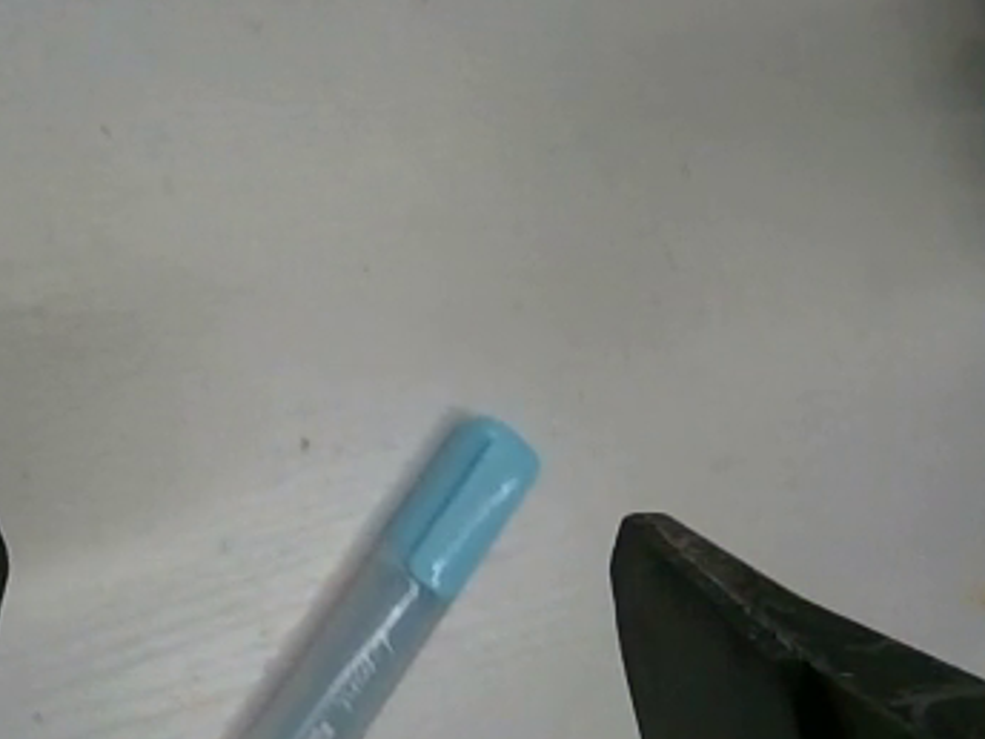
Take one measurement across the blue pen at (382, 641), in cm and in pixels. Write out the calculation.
Actual span ≈ 2.3 cm
Endpoints: (332, 607), (410, 660)
Span in pixels = √((410 - 332)² + (660 - 607)²) = 94 px
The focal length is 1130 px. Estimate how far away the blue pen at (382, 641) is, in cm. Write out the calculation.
Distance = focal length × actual span / span in pixels = 1130 × 2.3 / 94 = 27.6 cm
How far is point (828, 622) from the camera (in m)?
0.102
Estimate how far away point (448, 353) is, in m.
0.287
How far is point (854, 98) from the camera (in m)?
0.330
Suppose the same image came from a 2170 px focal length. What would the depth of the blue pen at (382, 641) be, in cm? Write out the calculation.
Distance = focal length × actual span / span in pixels = 2170 × 2.3 / 94 = 53.1 cm
